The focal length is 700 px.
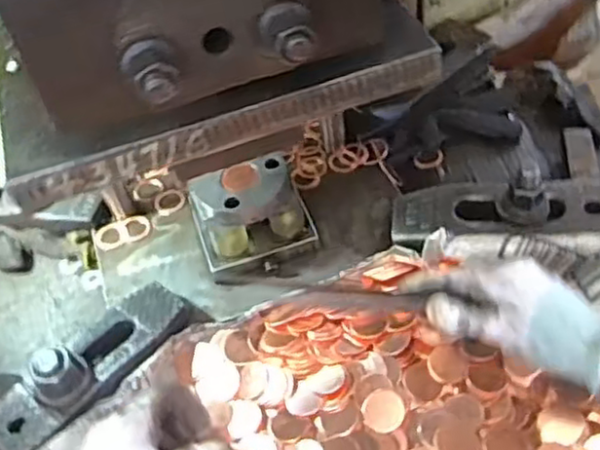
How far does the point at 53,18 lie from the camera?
36.7 centimetres

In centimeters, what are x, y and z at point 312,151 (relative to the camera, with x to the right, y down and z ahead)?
(1.3, -7.6, 72.5)

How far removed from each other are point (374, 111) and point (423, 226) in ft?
0.544

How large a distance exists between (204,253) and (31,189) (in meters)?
0.226

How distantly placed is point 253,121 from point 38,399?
276 millimetres

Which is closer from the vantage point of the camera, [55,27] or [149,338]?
[55,27]

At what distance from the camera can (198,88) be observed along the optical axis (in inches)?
16.94

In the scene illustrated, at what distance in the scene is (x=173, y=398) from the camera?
50.6cm

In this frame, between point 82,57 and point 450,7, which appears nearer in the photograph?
point 82,57

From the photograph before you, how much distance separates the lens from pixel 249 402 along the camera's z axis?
0.549m

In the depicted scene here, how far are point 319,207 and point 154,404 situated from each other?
0.262 meters

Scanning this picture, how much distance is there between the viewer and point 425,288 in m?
0.476

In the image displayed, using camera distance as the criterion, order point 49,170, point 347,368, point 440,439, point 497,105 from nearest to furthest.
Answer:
point 49,170 < point 440,439 < point 347,368 < point 497,105

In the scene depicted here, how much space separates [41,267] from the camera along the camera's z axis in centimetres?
71.9

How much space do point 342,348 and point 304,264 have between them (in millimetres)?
100

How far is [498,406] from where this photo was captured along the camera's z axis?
50.7cm

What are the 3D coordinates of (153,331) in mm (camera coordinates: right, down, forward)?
(-118, 87, 577)

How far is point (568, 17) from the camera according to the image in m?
1.319

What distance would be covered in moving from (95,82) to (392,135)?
1.240 feet

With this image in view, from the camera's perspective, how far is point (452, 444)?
49.7 cm

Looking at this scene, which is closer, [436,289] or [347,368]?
[436,289]

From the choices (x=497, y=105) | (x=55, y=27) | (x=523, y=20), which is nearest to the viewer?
(x=55, y=27)

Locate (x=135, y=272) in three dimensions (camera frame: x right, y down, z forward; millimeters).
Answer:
(-149, 43, 649)
